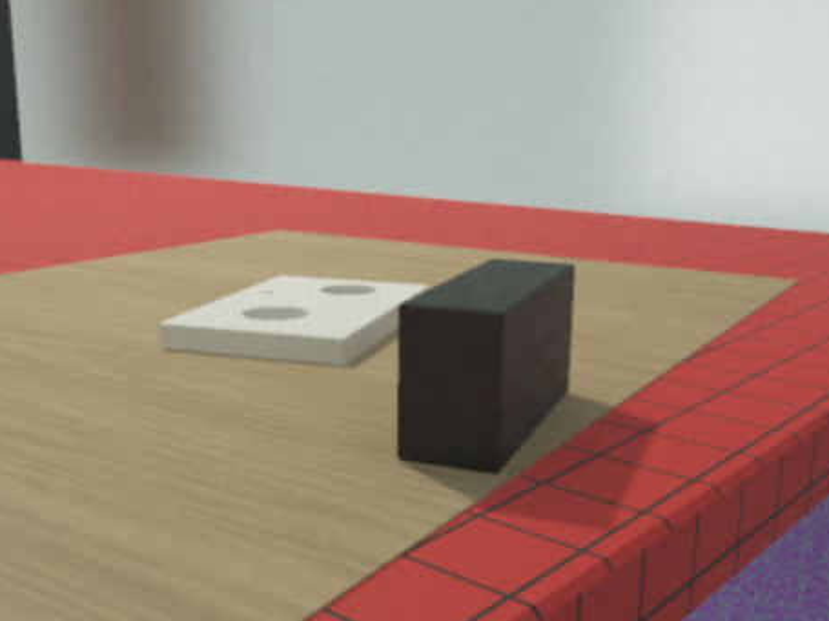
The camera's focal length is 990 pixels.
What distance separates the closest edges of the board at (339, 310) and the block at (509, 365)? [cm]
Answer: 5.0 centimeters
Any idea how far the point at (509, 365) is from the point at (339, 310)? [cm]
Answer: 14.7 centimeters
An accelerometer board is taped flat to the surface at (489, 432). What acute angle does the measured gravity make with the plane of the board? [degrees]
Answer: 0 degrees
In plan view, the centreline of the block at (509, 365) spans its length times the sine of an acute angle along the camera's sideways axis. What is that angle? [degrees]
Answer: 21 degrees
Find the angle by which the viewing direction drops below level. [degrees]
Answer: 12 degrees
